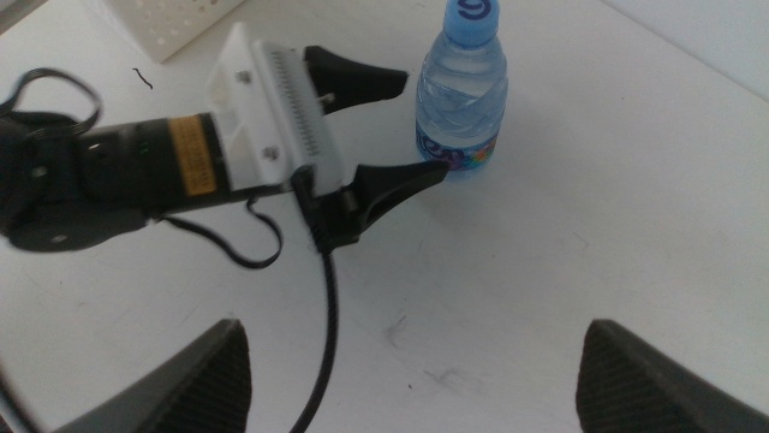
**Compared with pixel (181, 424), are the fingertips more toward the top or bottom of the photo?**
Top.

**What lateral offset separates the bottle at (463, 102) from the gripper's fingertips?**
Right by 4.2 cm.

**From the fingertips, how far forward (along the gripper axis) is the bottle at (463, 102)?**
25.0 cm.

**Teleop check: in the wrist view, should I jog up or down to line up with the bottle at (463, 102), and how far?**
Up by 1.8 cm.

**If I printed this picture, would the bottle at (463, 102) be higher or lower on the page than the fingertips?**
Higher.

